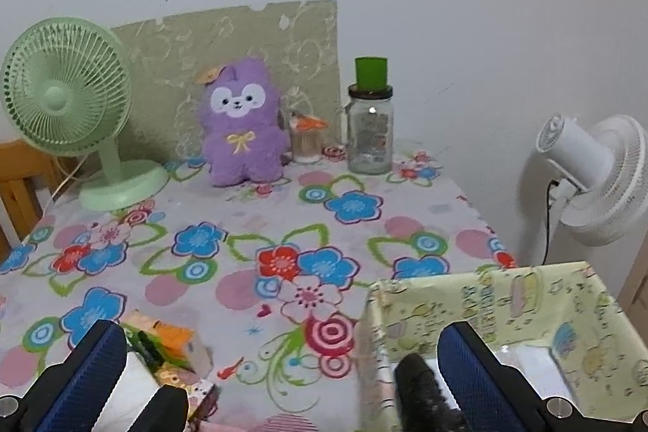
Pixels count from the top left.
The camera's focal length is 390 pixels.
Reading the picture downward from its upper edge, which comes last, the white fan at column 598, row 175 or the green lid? the white fan
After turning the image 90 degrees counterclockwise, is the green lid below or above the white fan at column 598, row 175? below
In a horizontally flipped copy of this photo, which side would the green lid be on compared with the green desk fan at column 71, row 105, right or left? left
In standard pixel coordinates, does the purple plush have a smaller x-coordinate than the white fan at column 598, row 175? yes
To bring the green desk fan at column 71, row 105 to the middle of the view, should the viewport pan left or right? left
